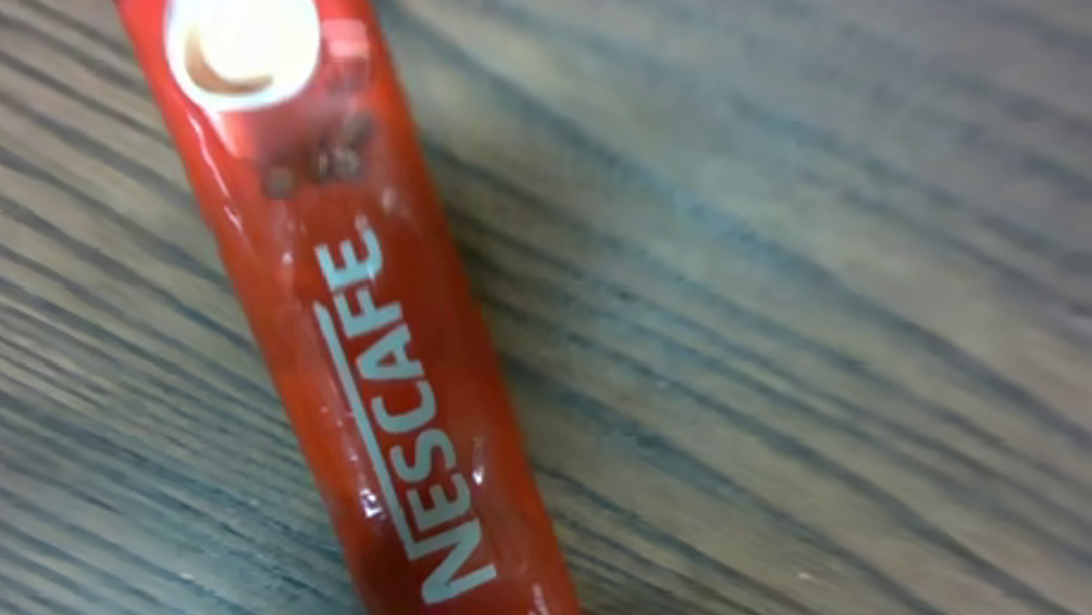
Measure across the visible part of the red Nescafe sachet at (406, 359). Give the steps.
Actual size ≈ 2.6 cm
Edge pixels: (285, 404), (485, 331)
Size in pixels = √((485 − 285)² + (404 − 331)²) = 213 px
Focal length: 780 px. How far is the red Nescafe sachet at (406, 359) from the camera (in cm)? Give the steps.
Depth = focal length × actual size / size in pixels = 780 × 2.6 / 213 = 9.5 cm
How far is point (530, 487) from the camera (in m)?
0.099
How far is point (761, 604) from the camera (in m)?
0.111
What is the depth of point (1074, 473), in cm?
10.8
